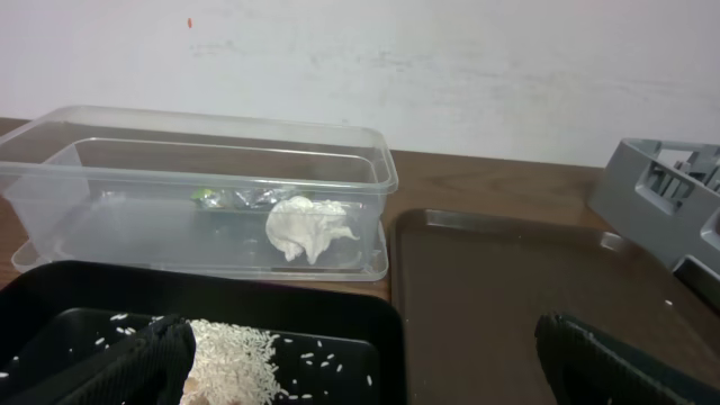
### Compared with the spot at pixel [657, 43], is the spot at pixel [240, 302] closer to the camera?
yes

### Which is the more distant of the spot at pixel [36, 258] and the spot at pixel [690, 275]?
spot at pixel [690, 275]

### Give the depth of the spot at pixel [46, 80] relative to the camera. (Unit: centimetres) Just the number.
54.8

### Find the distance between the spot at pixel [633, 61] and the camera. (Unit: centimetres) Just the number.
57.3

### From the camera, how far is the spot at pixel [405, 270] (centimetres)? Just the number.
36.5

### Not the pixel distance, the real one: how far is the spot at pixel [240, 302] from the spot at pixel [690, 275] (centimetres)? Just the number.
45.6

